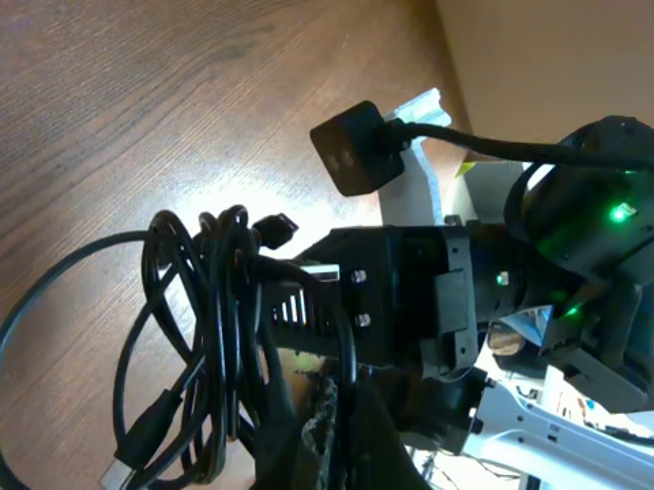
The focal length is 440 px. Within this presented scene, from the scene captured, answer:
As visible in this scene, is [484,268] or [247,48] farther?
[247,48]

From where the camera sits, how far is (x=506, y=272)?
225mm

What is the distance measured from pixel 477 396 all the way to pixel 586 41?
0.559 metres

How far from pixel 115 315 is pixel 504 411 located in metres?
0.336

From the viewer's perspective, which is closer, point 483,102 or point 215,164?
point 215,164

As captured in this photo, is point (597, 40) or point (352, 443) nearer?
point (352, 443)

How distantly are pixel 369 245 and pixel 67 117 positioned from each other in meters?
0.224

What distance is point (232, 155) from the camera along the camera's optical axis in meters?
0.393

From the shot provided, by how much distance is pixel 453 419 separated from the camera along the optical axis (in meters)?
0.397

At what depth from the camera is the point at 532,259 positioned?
0.766ft

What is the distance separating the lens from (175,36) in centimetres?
34.7

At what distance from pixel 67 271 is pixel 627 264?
1.074ft

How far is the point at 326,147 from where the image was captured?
0.227m

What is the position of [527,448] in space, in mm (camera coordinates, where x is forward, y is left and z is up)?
(374, -176, -179)

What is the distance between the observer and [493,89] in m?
0.751

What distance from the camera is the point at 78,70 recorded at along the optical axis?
11.65 inches

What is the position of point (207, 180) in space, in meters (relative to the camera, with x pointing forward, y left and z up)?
(0.375, 0.099, 0.054)
